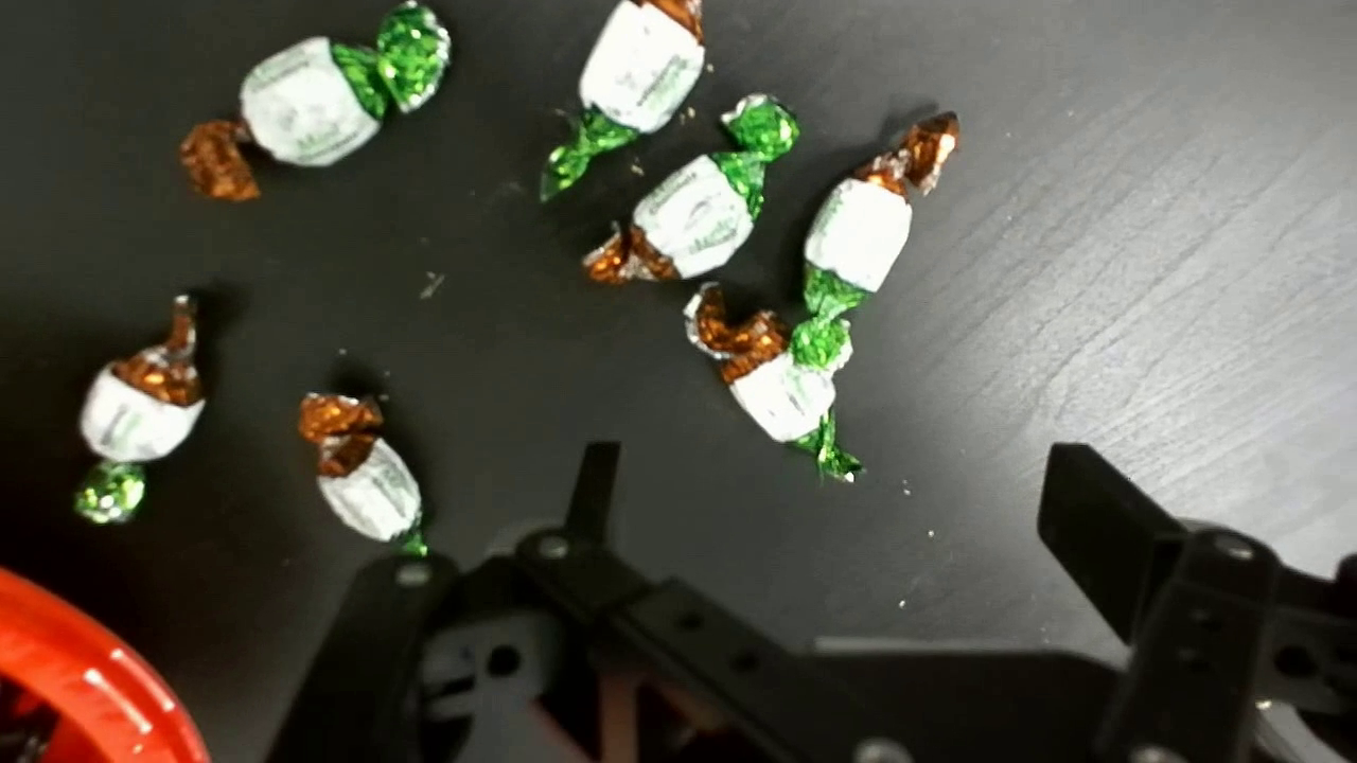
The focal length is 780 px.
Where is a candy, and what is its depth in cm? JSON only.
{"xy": [322, 88], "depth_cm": 15.4}
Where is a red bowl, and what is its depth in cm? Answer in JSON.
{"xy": [124, 722], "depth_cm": 17.5}
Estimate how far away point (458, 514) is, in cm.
21.5
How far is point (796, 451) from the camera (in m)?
0.21
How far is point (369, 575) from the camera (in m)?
0.11
